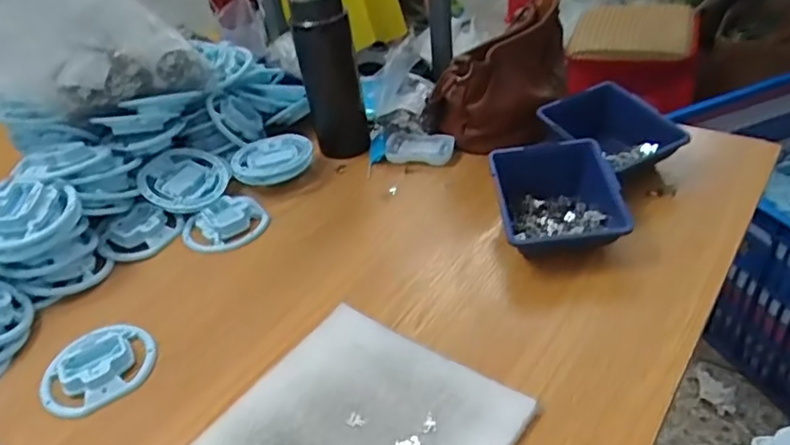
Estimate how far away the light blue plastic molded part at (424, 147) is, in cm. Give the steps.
Edge pixels: (385, 146), (454, 151)
Real span ≈ 9.2 cm
Span in the image = √((454 - 385)² + (151 - 146)²) = 69 px
Focal length ≈ 590 px
Distance from the camera = focal length × real span / span in the image = 590 × 9.2 / 69 = 78.7 cm
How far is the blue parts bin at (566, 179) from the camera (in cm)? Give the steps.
Edge pixels: (499, 207), (621, 189)
Real span ≈ 13.0 cm
Span in the image = √((621 - 499)² + (207 - 189)²) = 123 px
Distance from the camera = focal length × real span / span in the image = 590 × 13.0 / 123 = 62.4 cm
